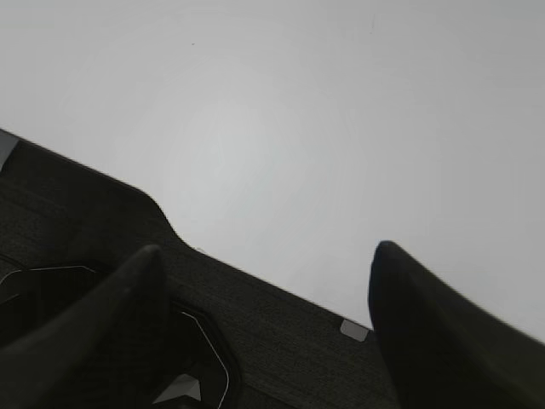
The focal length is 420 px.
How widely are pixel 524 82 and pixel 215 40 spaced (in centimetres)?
25.4

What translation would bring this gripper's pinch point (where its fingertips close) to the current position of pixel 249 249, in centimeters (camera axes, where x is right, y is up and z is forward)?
(-1.7, -1.8, 18.1)

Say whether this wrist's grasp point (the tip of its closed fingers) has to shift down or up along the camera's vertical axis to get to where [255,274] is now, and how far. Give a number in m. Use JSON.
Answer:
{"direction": "down", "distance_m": 0.036}

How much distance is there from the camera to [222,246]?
30.2 centimetres

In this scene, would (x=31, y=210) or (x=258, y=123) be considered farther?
(x=31, y=210)

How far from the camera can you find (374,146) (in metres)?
0.324

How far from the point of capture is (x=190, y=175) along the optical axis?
1.040ft

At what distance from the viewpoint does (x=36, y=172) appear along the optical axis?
1.036 meters

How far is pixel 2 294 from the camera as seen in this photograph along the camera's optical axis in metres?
0.817

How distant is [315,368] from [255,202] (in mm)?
750

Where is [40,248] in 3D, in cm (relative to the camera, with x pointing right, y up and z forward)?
(-55.0, -14.0, 99.2)

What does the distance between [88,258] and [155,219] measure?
176 millimetres

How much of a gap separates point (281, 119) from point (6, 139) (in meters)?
0.932

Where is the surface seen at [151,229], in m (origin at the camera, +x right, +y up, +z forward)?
(-0.295, -0.098, 1.005)

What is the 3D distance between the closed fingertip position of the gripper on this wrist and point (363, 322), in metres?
0.191

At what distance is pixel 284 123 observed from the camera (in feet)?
1.080

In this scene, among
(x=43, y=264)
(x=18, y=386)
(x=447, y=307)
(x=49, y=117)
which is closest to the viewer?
(x=18, y=386)

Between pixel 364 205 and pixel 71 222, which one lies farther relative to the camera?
pixel 71 222

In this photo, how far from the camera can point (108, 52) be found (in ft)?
1.131

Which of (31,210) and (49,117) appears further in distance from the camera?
(31,210)

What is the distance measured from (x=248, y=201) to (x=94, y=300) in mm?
225

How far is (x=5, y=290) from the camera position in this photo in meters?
0.825

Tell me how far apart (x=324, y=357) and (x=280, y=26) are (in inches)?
31.27

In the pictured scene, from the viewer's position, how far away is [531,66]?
1.132 feet

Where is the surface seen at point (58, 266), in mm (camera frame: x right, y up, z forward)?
(-461, -165, 899)

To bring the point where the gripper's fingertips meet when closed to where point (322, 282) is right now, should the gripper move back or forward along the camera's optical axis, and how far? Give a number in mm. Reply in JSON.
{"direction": "forward", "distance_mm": 175}

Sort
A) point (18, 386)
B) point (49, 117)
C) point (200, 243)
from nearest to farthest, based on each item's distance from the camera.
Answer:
1. point (18, 386)
2. point (200, 243)
3. point (49, 117)
